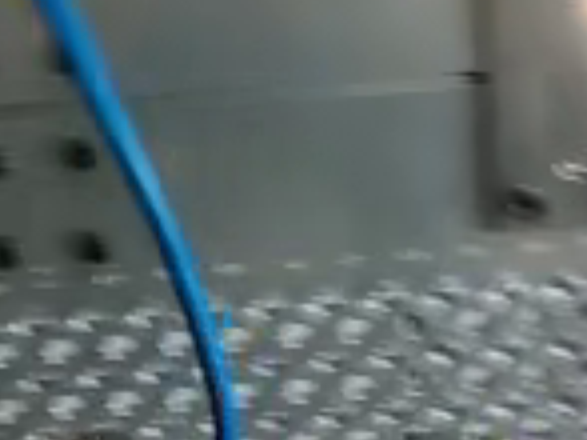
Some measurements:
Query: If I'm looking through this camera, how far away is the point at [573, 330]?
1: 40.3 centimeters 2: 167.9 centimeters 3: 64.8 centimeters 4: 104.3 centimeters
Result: 1
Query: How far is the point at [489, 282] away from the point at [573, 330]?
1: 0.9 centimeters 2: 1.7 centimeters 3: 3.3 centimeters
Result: 3
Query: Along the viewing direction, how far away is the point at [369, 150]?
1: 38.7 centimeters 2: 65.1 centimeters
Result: 1
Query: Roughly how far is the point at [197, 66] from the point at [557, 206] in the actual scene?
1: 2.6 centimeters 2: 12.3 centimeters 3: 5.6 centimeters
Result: 2
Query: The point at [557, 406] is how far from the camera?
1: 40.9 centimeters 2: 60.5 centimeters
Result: 1
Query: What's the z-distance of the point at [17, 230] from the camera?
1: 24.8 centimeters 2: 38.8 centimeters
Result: 2
